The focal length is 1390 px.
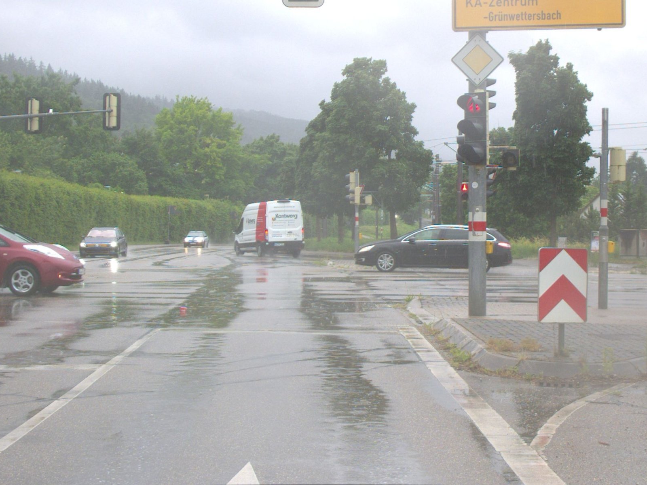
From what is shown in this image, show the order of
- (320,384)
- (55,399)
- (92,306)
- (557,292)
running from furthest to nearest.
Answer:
1. (92,306)
2. (557,292)
3. (320,384)
4. (55,399)

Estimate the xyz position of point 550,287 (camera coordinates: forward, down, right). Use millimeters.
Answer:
(13980, 454, 2288)

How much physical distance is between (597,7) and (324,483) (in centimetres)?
1423

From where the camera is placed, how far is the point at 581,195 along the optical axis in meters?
59.6

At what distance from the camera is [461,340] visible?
16567mm

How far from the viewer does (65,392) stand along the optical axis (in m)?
12.1

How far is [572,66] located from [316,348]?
4372cm

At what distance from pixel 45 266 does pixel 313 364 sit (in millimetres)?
13922

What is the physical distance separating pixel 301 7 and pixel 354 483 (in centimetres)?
1394

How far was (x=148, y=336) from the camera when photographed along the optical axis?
17.5m

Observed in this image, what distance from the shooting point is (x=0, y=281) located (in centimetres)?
2724

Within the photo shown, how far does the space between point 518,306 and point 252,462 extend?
592 centimetres

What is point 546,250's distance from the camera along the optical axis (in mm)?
13953

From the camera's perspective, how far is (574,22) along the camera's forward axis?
2083 cm

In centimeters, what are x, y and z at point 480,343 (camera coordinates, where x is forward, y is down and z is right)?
(1414, 102, 160)

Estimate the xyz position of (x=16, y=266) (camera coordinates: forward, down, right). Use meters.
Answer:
(27.52, 0.49, -6.10)

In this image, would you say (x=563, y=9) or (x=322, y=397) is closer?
(x=322, y=397)

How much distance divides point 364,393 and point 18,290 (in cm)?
1476

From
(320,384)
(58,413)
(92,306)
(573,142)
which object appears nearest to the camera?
(58,413)

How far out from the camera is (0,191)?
6625cm

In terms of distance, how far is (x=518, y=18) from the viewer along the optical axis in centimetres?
2097

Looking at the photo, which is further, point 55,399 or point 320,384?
point 320,384

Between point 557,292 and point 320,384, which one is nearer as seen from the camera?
point 320,384
